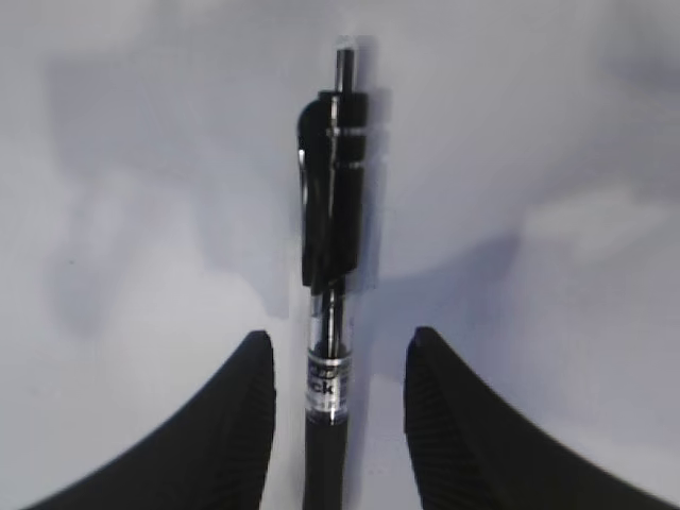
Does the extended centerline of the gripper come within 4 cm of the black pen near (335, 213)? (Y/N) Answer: Y
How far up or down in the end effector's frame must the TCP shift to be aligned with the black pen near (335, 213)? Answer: 2.7 cm up
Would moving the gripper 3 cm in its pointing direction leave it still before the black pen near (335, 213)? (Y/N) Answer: N
